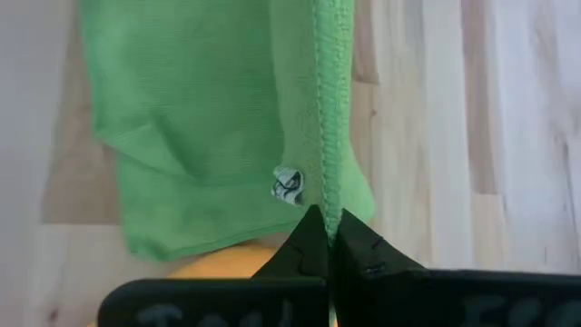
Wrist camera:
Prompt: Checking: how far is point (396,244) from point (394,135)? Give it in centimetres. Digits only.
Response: 8.6

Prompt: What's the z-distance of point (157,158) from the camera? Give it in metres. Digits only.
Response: 0.176

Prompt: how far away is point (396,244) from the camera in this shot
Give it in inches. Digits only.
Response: 8.9

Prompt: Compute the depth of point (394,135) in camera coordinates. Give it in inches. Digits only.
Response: 9.4

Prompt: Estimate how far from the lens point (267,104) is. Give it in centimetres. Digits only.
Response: 18.5

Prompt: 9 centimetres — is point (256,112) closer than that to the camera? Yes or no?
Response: no

